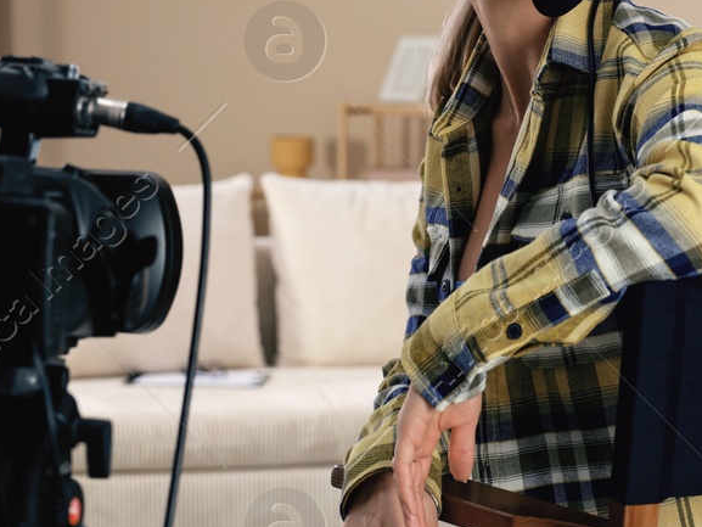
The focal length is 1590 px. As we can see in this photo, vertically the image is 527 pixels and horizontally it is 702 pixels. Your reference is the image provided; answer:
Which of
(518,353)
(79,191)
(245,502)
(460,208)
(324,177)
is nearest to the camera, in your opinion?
(79,191)

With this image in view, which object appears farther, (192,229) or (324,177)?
(324,177)

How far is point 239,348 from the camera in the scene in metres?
3.76

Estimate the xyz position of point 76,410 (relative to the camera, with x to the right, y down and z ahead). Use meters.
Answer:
(-0.16, 0.09, 0.94)

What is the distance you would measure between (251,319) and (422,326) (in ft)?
8.68

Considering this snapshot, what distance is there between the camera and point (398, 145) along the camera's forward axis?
597 cm

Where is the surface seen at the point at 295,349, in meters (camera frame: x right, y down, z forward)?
(-0.13, 0.21, 3.81)

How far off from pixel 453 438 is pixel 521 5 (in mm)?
444

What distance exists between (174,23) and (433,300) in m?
4.87

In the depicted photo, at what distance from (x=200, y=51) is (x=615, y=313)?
16.9 feet

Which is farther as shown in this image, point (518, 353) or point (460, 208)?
point (460, 208)

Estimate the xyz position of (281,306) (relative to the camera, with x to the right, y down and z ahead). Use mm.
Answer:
(-163, 102, 3848)

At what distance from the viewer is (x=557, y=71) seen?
1328mm

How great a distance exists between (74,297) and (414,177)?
15.1ft

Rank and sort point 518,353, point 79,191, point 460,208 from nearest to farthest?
point 79,191, point 518,353, point 460,208

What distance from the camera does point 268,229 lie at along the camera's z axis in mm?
4754

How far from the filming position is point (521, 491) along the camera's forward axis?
132 centimetres

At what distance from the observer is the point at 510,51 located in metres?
1.46

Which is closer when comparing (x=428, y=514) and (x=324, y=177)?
(x=428, y=514)

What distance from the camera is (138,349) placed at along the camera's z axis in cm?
372

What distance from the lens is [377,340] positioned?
3.78m

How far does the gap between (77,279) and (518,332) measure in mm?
334

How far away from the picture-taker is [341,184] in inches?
157
